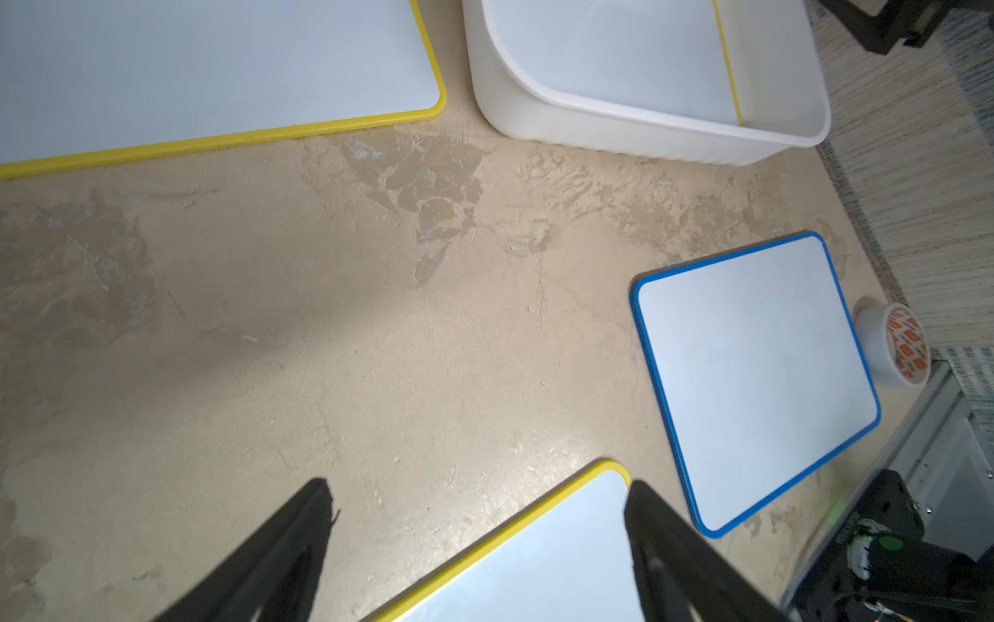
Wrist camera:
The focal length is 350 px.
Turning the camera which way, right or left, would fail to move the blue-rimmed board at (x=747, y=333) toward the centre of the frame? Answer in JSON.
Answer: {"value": "left"}
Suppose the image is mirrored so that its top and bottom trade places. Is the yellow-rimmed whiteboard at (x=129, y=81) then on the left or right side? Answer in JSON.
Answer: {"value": "left"}
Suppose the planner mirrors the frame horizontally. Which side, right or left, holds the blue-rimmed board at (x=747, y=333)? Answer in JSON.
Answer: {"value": "left"}
